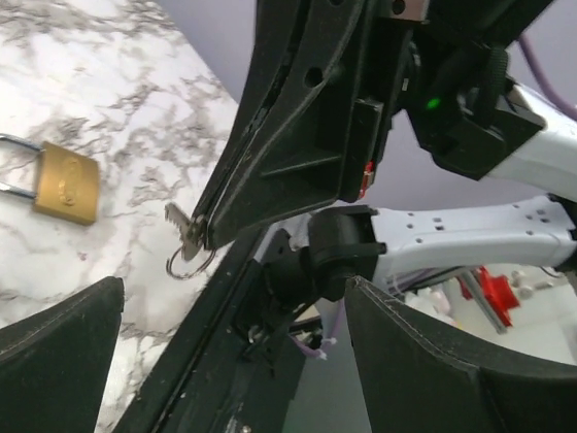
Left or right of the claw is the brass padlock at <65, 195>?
left
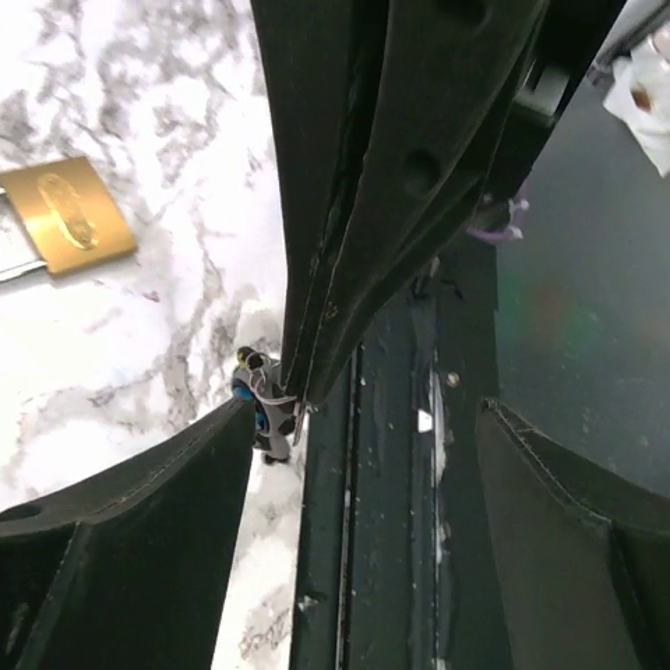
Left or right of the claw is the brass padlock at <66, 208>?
left
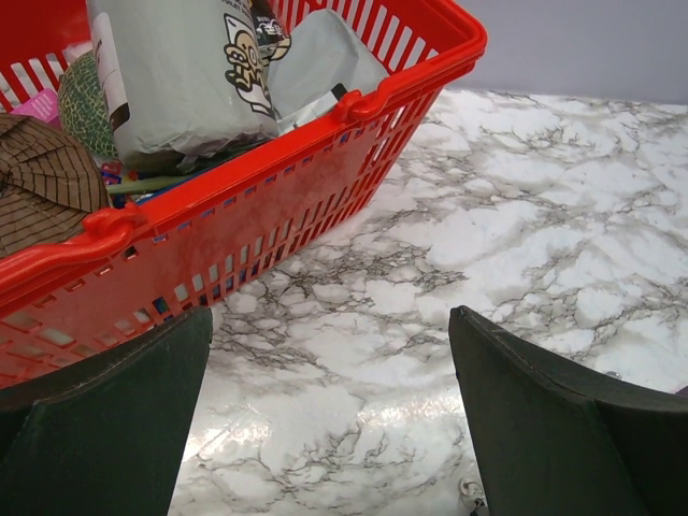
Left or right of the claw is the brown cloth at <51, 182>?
left
